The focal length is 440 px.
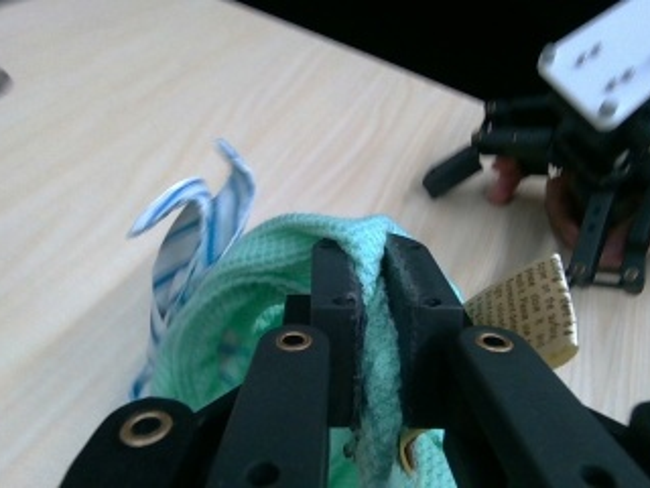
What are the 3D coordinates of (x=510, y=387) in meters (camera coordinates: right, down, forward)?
(0.026, 0.020, 0.061)

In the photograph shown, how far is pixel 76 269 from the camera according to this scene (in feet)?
0.752

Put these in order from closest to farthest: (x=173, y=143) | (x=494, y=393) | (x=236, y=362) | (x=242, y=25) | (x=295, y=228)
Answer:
(x=494, y=393), (x=295, y=228), (x=236, y=362), (x=173, y=143), (x=242, y=25)

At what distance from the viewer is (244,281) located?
0.401 ft

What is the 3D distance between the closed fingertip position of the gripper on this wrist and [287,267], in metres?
0.020

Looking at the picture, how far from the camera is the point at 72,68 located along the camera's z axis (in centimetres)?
34.1

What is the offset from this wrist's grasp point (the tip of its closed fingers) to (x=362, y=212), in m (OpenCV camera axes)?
(0.015, -0.028, 0.178)

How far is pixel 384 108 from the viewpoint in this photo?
374mm

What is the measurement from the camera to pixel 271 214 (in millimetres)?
277

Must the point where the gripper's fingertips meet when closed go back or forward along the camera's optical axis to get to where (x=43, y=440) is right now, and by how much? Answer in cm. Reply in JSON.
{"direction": "forward", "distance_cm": 6.4}

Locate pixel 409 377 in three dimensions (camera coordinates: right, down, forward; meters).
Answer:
(0.015, 0.024, 0.078)

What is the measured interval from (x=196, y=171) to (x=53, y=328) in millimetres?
127

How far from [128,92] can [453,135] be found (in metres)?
0.258

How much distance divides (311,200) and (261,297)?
0.164 metres

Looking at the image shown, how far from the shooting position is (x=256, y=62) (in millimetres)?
389

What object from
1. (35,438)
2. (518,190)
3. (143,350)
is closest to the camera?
(35,438)

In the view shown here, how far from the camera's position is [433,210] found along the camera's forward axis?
304 mm

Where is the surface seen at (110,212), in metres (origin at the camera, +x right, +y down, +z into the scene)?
(-0.125, -0.018, 0.257)

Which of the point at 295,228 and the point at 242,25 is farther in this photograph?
the point at 242,25

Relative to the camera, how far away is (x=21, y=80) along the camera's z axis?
32.3 centimetres

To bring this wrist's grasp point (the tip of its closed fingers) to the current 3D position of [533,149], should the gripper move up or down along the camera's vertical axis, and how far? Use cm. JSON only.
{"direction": "up", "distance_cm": 6.5}

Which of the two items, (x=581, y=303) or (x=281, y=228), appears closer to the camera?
(x=281, y=228)

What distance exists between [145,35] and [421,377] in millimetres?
411

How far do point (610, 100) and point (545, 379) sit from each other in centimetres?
16.8

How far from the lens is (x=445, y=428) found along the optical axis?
0.077 m

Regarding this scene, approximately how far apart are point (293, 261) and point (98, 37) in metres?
0.366

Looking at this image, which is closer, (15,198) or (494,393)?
(494,393)
